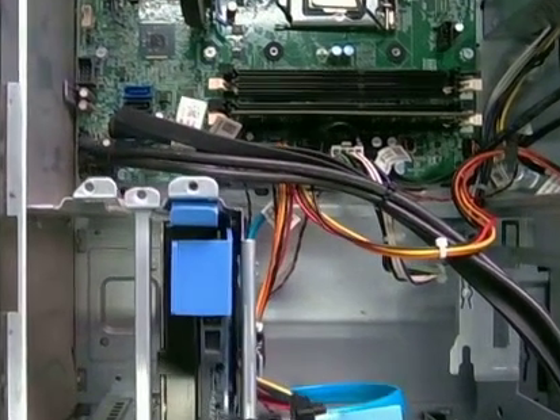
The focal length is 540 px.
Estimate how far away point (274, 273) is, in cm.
27.2
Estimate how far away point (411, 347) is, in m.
0.341
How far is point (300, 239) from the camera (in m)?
0.341
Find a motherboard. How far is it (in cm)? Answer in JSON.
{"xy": [278, 19], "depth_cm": 32.5}
